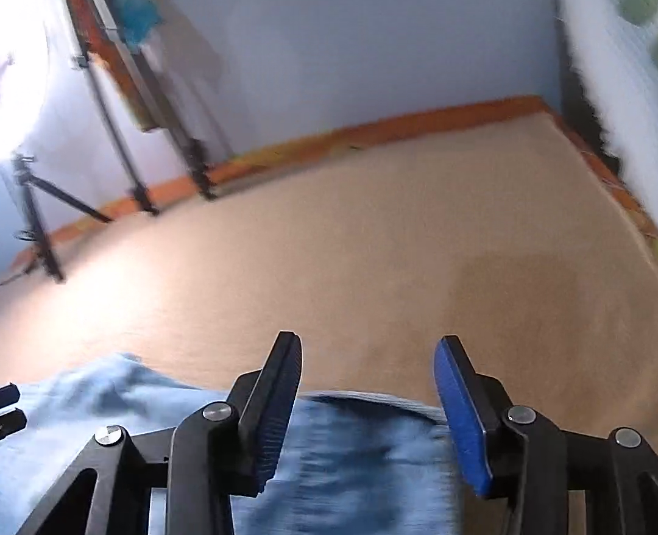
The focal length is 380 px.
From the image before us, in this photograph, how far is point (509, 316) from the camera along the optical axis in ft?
0.740

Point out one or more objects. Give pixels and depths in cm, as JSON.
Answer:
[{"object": "tripod", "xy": [33, 211], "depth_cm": 44.0}]

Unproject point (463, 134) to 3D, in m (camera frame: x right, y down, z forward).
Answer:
(0.149, -0.147, 0.388)

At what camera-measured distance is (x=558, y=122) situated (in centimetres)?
35.5

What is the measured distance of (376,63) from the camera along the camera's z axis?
42.5 cm

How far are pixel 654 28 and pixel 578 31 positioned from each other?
3.83 inches

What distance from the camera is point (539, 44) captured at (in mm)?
373

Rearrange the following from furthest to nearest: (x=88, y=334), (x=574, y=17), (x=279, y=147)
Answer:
(x=279, y=147) → (x=88, y=334) → (x=574, y=17)

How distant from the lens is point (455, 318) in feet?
0.790

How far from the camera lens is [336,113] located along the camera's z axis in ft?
1.569

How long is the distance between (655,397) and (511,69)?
42.8 cm

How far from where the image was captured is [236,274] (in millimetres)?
346

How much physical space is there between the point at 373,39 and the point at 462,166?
0.203m

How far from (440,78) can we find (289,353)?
1.460 feet

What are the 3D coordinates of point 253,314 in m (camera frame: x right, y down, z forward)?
(-0.061, 0.039, 0.303)

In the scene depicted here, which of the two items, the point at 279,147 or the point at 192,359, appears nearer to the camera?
the point at 192,359

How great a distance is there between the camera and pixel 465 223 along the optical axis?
11.63 inches

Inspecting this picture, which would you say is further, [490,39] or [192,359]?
[490,39]
